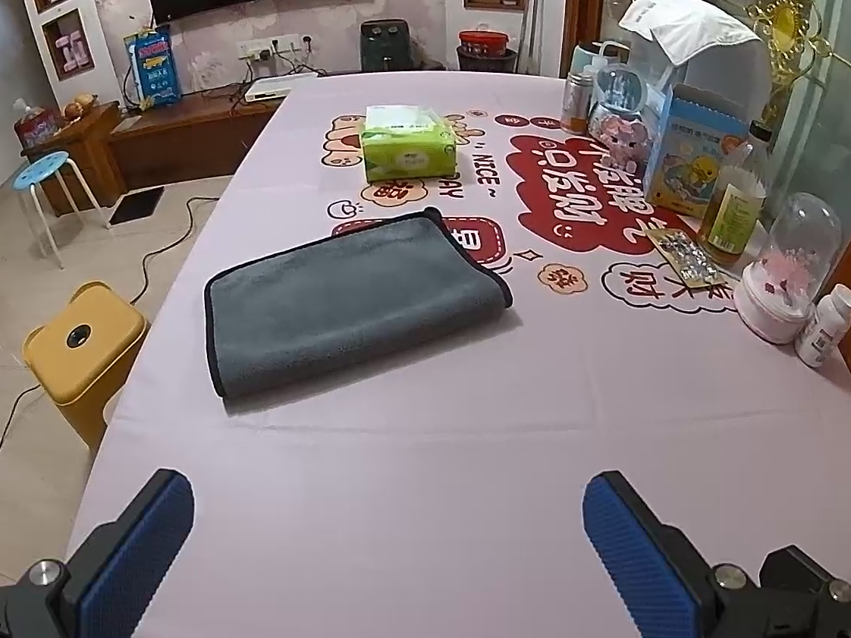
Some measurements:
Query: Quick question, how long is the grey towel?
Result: Roughly 0.297 metres at its longest.
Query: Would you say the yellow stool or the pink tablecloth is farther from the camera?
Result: The yellow stool is further away.
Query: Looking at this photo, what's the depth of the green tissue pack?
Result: Somewhere near 0.611 metres.
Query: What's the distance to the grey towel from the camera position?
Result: Looks like 0.467 metres.
